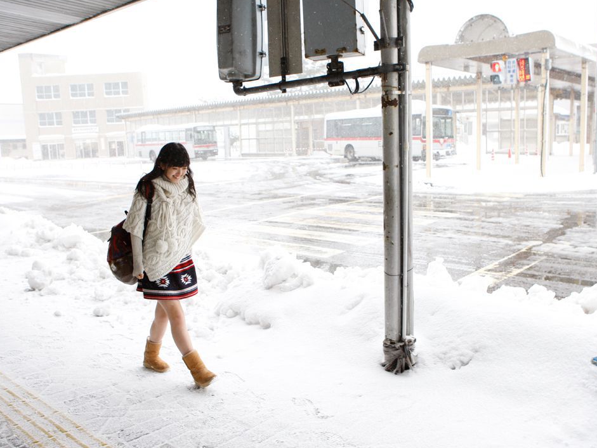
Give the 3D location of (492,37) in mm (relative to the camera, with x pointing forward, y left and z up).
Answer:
(18827, -6833, 6551)

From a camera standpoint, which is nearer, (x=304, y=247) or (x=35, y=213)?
(x=304, y=247)

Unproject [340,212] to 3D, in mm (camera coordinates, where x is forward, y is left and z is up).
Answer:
(13920, -1081, 302)

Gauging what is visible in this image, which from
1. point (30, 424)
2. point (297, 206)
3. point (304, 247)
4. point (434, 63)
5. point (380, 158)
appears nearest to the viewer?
point (30, 424)

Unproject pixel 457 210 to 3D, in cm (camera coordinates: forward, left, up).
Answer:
(1340, -397, 34)

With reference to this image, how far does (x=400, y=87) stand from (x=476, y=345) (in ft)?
6.29

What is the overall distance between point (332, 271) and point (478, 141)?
1619cm

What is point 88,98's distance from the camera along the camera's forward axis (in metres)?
70.4

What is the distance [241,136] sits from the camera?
49240 mm

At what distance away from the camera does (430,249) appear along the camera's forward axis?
29.9ft

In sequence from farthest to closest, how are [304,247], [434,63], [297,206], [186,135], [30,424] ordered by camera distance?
[186,135]
[434,63]
[297,206]
[304,247]
[30,424]

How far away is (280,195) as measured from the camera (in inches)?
732

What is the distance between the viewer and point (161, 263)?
3.84 m

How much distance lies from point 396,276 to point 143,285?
1.81m

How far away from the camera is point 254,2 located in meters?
4.07

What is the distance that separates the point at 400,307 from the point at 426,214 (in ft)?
30.9

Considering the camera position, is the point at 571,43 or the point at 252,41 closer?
the point at 252,41

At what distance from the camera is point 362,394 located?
368 cm

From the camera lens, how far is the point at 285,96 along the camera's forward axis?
43.0m

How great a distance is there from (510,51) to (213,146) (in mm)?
34069

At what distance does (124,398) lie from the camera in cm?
388

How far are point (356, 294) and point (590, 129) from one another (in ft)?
171

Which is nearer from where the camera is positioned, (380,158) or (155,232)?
(155,232)
